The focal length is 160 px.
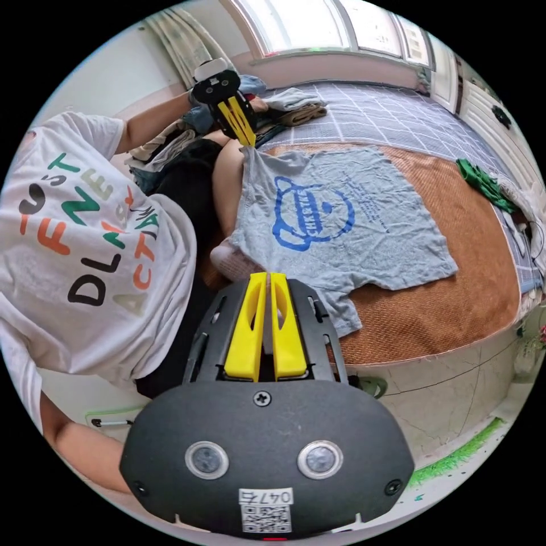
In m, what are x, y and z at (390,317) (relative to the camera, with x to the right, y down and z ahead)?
(0.262, 0.093, 0.294)

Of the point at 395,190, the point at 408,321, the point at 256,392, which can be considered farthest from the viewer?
the point at 395,190

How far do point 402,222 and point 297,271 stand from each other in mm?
338

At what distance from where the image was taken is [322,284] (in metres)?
0.353

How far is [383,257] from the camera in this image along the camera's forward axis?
33.5 centimetres

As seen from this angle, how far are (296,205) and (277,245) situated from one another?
0.494 feet

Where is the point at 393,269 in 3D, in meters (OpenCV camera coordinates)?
(0.289, -0.015, 0.319)

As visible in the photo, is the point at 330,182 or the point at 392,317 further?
the point at 330,182

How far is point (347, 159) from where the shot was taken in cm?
46.8

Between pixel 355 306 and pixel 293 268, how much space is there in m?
0.172

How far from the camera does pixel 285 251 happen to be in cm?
40.6

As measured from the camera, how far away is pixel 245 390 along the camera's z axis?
0.046 meters

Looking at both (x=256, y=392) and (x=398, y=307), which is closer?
(x=256, y=392)

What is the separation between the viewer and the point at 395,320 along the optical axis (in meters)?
0.288

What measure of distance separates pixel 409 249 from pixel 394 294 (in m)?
0.132

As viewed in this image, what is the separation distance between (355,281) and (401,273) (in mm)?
127

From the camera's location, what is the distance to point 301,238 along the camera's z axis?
1.341ft

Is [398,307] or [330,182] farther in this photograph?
[330,182]

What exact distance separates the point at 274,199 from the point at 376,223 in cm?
31.8

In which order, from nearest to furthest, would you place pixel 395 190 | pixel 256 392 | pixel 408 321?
pixel 256 392 → pixel 408 321 → pixel 395 190

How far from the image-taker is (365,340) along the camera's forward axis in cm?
29.5

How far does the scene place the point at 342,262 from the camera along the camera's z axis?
0.360 meters

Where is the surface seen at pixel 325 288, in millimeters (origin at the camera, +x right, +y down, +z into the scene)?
(115, 29, 347)
